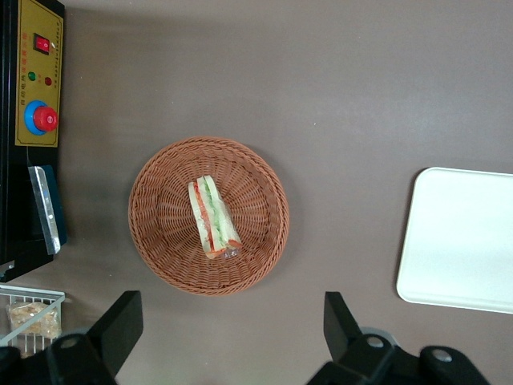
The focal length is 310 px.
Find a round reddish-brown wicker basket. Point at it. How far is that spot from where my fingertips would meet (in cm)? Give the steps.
Where the fingertips would meet: pixel (235, 296), depth ~ 16.3 cm
Round reddish-brown wicker basket: pixel (161, 233), depth ~ 60.9 cm
Ahead = object depth - fingertip depth = 60.9 - 16.3 = 44.6 cm
Right of the fingertips ~ -17.8 cm
Down from the fingertips ~ 1.9 cm
Total distance = sqrt(ahead**2 + right**2 + down**2) = sqrt(44.6**2 + (-17.8)**2 + 1.9**2) = 48.1 cm
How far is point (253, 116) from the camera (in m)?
0.574
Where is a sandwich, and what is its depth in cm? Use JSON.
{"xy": [214, 219], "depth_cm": 51.3}
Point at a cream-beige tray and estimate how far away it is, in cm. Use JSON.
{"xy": [465, 241], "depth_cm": 58.1}
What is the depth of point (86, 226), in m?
0.634
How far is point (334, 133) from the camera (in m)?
0.568
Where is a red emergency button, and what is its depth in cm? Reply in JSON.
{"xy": [46, 119], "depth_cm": 52.8}
